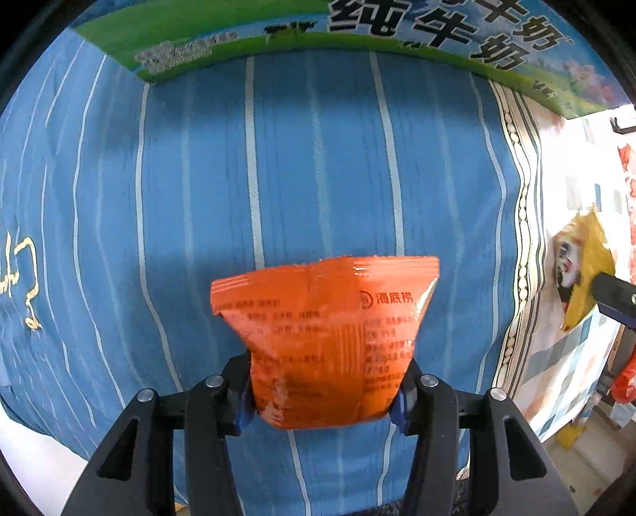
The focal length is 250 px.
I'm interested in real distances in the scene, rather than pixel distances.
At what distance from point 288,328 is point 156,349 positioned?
3.21 inches

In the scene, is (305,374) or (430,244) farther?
(430,244)

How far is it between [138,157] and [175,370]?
0.108 meters

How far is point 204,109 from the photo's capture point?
0.083m

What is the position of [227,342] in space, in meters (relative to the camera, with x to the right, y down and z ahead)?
(-0.042, 0.034, 0.103)

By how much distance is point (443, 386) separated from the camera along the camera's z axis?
7.3cm

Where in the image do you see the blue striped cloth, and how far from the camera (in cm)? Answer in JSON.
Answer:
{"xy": [198, 178], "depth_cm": 8.9}

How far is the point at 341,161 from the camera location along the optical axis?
3.66 inches

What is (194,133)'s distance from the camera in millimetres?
84

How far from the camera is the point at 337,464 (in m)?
0.127

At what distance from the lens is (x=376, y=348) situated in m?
0.071

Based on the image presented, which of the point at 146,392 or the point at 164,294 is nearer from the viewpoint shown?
the point at 146,392

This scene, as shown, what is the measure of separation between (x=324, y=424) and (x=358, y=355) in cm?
3.3

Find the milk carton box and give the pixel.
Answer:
(357, 35)

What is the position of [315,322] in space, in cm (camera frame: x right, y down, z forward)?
(-0.1, 1.7, 7.5)

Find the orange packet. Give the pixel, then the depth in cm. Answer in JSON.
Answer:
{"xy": [329, 341], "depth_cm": 7.3}

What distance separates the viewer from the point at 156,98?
7.7cm

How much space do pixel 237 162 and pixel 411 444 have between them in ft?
0.638

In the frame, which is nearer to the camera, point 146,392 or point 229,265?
point 146,392

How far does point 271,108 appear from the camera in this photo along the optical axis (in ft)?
0.282
